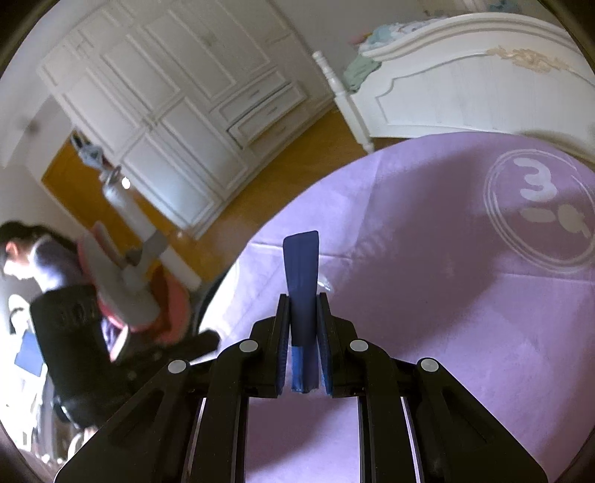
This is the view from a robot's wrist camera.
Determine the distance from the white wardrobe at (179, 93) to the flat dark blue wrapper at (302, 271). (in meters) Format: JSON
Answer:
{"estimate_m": 2.030}
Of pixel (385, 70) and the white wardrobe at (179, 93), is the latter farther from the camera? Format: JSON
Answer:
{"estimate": true}
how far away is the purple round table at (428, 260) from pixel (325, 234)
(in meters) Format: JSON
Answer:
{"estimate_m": 0.120}
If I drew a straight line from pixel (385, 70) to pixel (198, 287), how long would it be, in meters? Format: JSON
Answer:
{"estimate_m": 1.199}
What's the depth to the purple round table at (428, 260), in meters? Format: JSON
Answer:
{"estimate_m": 0.176}
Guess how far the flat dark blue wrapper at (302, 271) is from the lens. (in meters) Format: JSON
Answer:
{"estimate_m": 0.138}
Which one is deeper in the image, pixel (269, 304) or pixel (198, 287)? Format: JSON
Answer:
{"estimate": "pixel (198, 287)"}
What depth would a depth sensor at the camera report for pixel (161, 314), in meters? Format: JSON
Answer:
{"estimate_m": 0.685}
